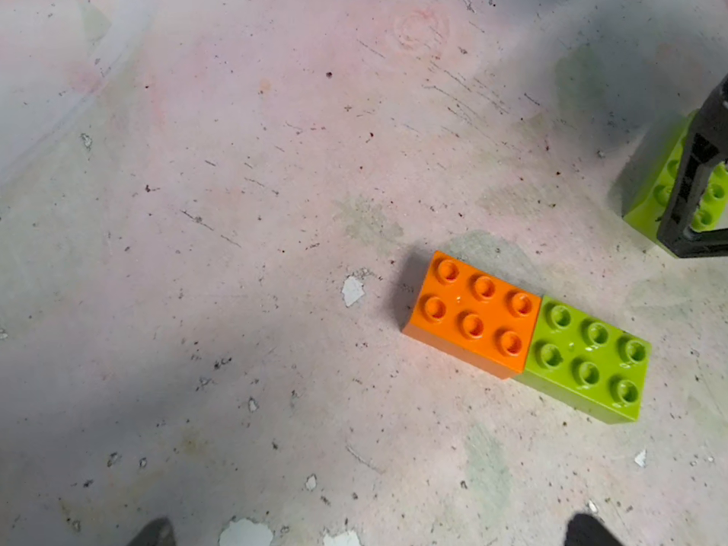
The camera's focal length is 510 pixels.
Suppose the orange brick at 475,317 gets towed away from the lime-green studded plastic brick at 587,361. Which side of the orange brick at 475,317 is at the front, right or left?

left

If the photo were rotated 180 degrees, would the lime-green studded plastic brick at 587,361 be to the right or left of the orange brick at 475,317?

left

